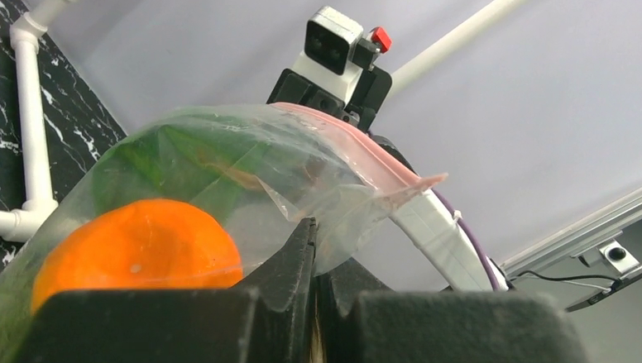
Quick one: depth of the spot at 486,2?
Answer:
around 62.0 centimetres
From the spot at 7,2, how far is the spot at 486,40?
Answer:
around 83.4 centimetres
How much farther from the camera is the spot at 486,40 than the spot at 39,214?
Answer:
around 24.5 centimetres
Depth of the spot at 7,2 from the viewer?
Answer:
around 60.6 centimetres
quick check: the spot at 338,254 or the spot at 617,282 closer to cam?
Answer:
the spot at 338,254
Give me the range from the camera to the spot at 439,126.
Answer:
around 69.0 centimetres
